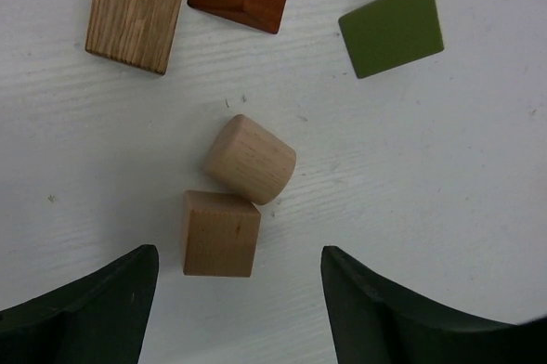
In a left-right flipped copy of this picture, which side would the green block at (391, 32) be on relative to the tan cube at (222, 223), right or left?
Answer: left
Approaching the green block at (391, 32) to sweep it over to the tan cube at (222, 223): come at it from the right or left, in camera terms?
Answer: right
